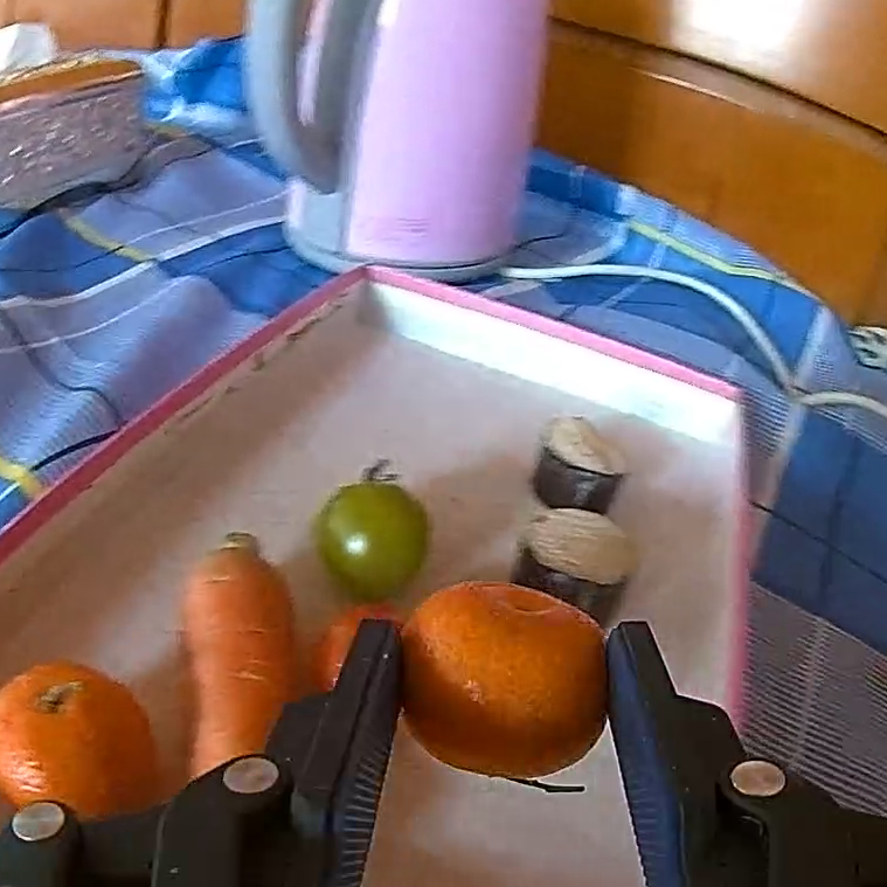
> If the arm must stay on the far side of the carrot from the pink kettle, which side of the carrot should it be on, left or right?
Left.
> An arrow drawn on the photo from the green tomato at (373, 535) to the carrot points which way horizontally, left or right?
Left.
> Which of the pink kettle or the green tomato at (373, 535) leaves more empty space between itself and the bottom of the image?
The pink kettle.
